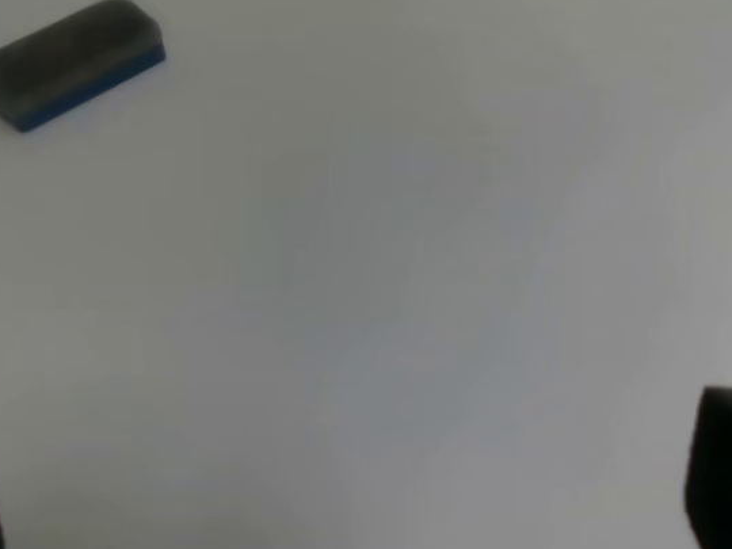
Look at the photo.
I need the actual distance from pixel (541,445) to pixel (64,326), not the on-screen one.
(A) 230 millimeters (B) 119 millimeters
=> A
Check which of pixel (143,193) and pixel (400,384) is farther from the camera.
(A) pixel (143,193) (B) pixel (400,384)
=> A
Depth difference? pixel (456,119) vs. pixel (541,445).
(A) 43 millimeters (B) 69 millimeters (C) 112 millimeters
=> C
